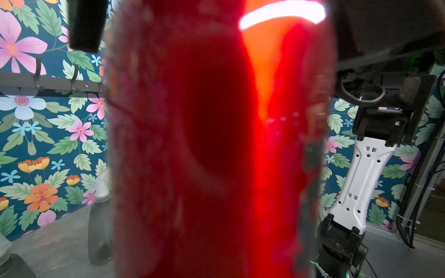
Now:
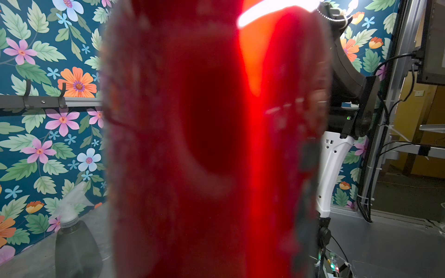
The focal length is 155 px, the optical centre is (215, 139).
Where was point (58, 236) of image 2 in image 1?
[92, 209]
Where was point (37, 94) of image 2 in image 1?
[82, 78]
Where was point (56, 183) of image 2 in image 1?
[91, 161]
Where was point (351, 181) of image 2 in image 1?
[391, 198]
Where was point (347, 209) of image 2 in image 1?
[384, 229]
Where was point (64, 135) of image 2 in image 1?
[101, 118]
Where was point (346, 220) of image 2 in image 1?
[382, 241]
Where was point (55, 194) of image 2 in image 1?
[90, 171]
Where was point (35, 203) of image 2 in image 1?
[73, 177]
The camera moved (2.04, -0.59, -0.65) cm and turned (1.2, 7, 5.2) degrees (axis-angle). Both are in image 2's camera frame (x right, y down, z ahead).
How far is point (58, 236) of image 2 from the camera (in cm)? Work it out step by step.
Match in image 1: (92, 209)
Lens distortion: small, but non-square pixels can throw off triangulation
Depth by eye ≈ 33.0 cm
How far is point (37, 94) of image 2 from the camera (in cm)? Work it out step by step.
Match in image 1: (82, 78)
Lens distortion: small
Corrected for the turn = (82, 78) rotated by (-1.2, -7, -5.2) degrees = (41, 89)
Parallax in y = 89 - 94 = -5 px, too small to triangulate
Depth by eye ≈ 44.5 cm
